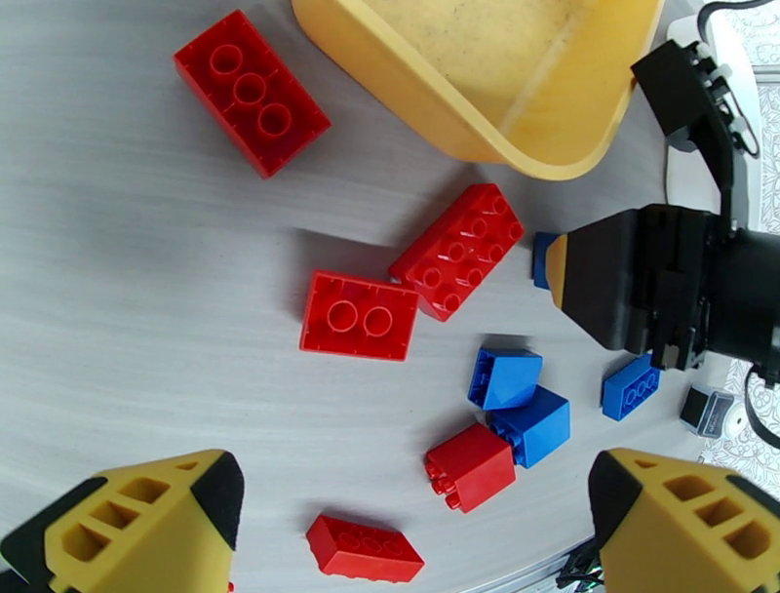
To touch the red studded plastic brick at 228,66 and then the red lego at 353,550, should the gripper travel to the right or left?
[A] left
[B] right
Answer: B
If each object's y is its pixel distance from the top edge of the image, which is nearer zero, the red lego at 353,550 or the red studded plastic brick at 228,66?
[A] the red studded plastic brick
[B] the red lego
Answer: A
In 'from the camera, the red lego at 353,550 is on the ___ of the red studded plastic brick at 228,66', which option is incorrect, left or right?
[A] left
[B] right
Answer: A
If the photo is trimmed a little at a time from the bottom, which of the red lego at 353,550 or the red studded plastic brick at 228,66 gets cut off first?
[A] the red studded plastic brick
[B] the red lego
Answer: B
